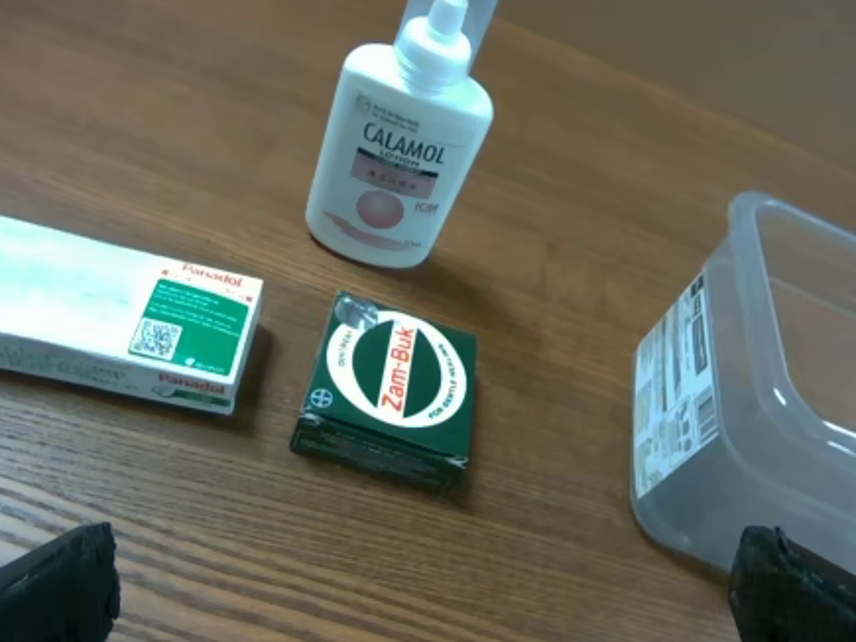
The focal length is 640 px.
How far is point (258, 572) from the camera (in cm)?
20.6
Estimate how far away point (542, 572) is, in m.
0.24
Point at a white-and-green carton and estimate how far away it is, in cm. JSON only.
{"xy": [56, 300], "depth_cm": 21.2}
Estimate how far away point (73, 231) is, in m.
0.27
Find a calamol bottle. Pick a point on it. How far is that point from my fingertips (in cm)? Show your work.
Where the fingertips would meet: pixel (421, 558), depth ~ 9.5 cm
Calamol bottle: pixel (396, 154), depth ~ 25.8 cm
Ahead = object depth - fingertip depth = 25.8 - 9.5 = 16.3 cm
Right of the fingertips ~ -1.2 cm
Down from the fingertips ~ -10.5 cm
Total distance = sqrt(ahead**2 + right**2 + down**2) = sqrt(16.3**2 + (-1.2)**2 + (-10.5)**2) = 19.4 cm
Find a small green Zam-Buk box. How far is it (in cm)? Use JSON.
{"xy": [386, 379], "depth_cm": 23.8}
